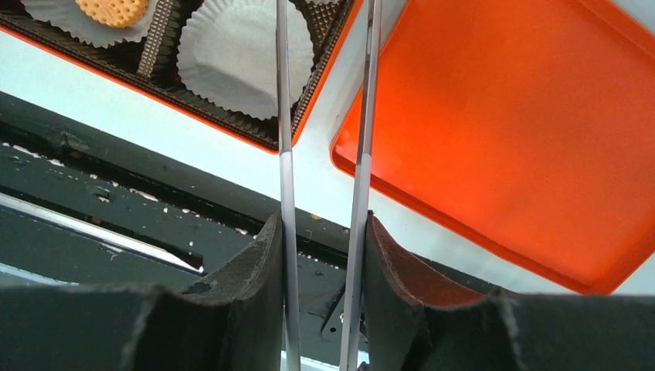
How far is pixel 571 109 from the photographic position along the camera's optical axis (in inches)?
10.88

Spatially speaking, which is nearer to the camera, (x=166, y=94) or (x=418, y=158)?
(x=166, y=94)

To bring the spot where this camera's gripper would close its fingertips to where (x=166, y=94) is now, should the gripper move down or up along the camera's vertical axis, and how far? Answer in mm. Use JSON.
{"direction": "up", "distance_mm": 76}

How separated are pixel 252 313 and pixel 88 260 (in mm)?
320

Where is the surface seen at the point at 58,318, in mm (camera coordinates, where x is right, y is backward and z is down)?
(-26, -32, 13)

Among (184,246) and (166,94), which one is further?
(184,246)

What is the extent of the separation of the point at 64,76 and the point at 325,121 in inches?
8.09

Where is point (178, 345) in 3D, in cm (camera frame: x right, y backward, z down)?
(-2.0, -4.3, 2.1)

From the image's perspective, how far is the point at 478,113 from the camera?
0.275m

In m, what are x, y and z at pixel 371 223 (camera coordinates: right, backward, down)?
(0.016, -0.130, 0.015)

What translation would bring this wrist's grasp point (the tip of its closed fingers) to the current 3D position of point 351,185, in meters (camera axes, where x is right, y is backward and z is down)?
(0.021, -0.146, -0.017)

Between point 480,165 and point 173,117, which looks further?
point 480,165

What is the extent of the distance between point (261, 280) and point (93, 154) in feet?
0.942

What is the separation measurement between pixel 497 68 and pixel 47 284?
447 millimetres

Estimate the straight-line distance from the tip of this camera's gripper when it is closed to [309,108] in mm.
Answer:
96

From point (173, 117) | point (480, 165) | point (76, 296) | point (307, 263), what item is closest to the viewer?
point (76, 296)

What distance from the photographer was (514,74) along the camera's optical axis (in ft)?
0.868

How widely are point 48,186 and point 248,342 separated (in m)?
0.317

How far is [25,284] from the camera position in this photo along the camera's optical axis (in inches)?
12.38

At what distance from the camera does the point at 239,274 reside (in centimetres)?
8.4

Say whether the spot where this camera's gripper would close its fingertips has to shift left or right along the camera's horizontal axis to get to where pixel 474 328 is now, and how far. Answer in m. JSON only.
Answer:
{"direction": "right", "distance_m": 0.020}

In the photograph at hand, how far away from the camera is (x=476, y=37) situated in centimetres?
25.4

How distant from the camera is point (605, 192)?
305 mm

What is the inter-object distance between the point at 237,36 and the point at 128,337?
246mm

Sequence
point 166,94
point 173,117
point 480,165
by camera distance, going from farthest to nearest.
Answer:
point 480,165 > point 173,117 > point 166,94

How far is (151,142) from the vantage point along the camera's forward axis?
27.5cm

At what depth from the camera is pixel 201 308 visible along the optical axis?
42mm
